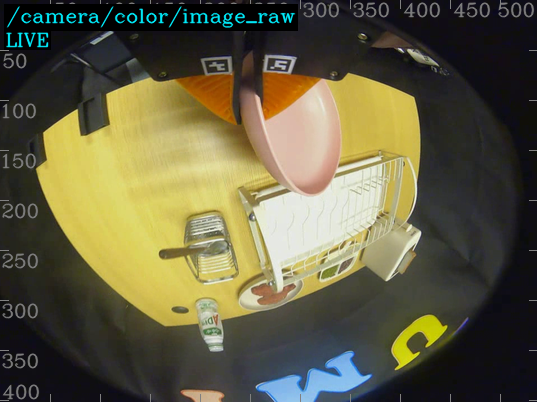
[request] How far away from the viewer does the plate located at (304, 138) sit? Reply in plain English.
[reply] In this image, the depth of the plate located at (304, 138) is roughly 22.0 centimetres.
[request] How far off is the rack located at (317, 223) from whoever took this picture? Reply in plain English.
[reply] The depth at the rack located at (317, 223) is 43.5 centimetres.
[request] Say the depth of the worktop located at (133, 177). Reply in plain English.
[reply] Measured from the camera, the worktop located at (133, 177) is 23.2 centimetres away.
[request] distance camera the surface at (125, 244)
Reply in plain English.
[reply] Looking through the camera, the surface at (125, 244) is about 27.7 centimetres away.
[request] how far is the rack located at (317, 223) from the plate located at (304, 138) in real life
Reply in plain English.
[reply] The real-world distance between the plate located at (304, 138) and the rack located at (317, 223) is approximately 27.5 centimetres.
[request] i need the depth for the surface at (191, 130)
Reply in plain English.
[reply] The depth of the surface at (191, 130) is 23.6 centimetres.
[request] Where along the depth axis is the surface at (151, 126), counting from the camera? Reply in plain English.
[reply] The z-distance from the camera to the surface at (151, 126) is 20.8 centimetres.
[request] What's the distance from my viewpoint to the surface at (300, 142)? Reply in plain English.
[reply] Looking through the camera, the surface at (300, 142) is about 21.5 centimetres away.
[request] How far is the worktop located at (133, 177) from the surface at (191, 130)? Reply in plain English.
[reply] The vector from the worktop located at (133, 177) to the surface at (191, 130) has a length of 12.8 centimetres.
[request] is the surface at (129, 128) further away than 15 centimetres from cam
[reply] Yes
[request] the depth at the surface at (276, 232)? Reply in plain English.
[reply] In camera coordinates, the surface at (276, 232) has a depth of 39.9 centimetres.
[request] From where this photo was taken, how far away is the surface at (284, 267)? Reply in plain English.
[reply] Looking through the camera, the surface at (284, 267) is about 47.4 centimetres away.
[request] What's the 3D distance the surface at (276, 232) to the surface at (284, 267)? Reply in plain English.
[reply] The distance of the surface at (276, 232) from the surface at (284, 267) is about 15.5 centimetres.
